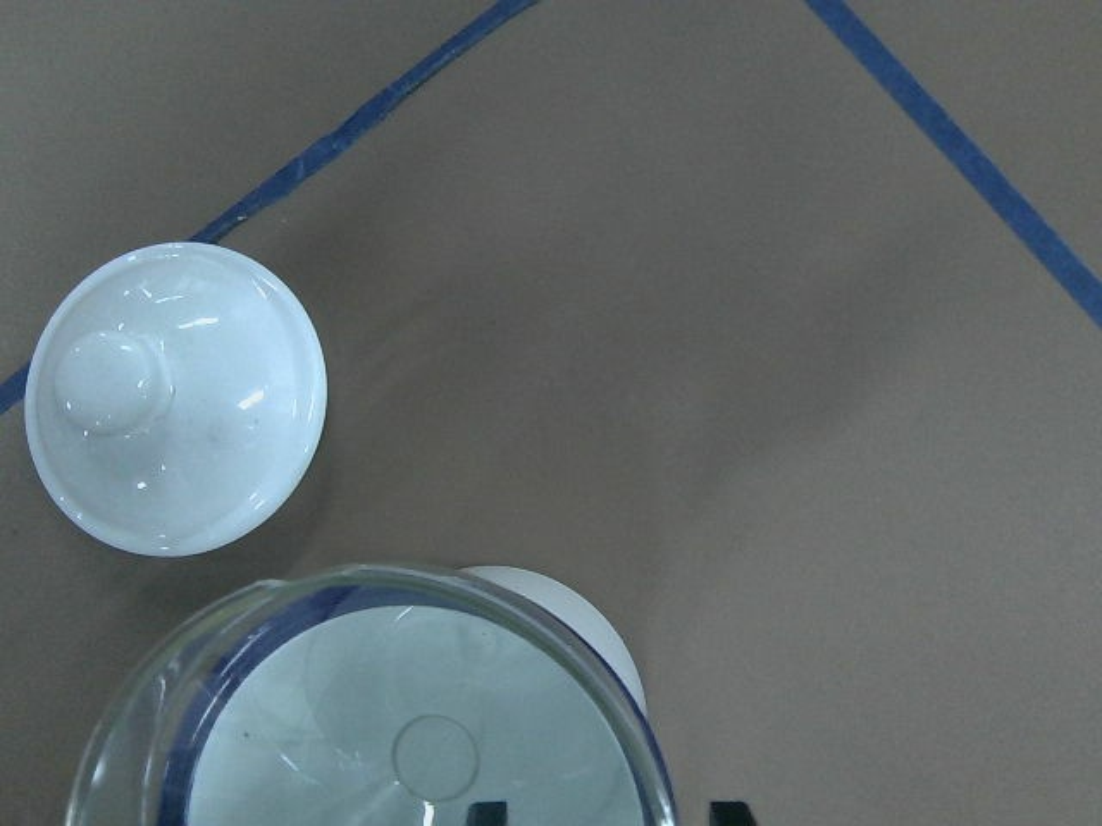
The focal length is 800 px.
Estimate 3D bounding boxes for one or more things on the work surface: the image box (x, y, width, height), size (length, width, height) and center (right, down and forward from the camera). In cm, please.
white ceramic lid: [26, 243, 301, 313], [10.0, 9.6, 5.1], [-12.4, -0.6, 25.6] cm

